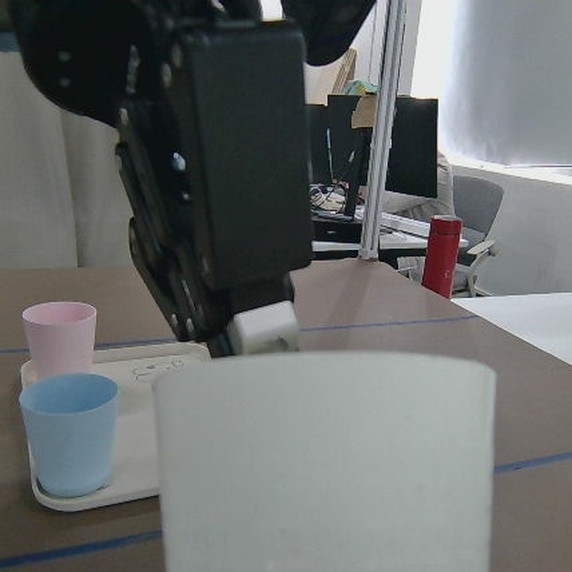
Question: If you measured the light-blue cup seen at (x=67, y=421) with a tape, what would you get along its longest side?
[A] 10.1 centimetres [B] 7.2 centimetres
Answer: [A]

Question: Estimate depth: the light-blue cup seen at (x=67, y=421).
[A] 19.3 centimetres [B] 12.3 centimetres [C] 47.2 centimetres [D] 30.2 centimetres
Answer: [C]

